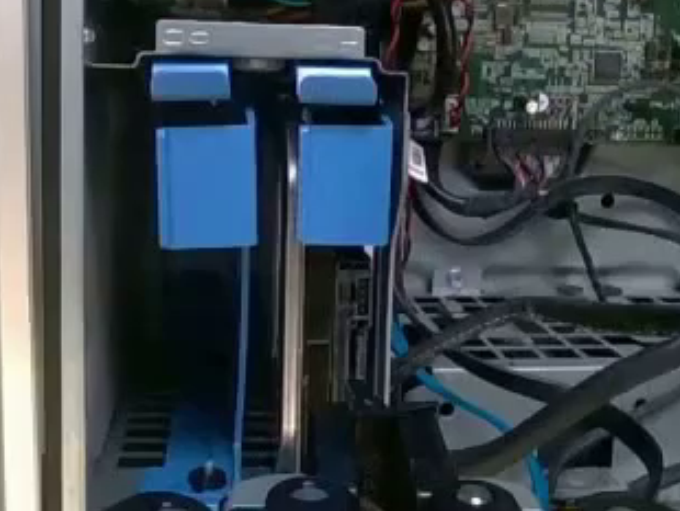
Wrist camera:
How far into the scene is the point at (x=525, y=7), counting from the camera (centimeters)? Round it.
The depth is 32 cm.
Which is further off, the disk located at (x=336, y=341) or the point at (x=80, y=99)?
The disk located at (x=336, y=341) lies farther out.
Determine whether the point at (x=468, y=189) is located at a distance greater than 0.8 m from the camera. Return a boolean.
false
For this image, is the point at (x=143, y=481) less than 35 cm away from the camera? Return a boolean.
true
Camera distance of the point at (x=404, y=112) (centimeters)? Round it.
Depth: 19 cm.
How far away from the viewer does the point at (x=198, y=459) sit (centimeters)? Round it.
About 24 cm from the camera.
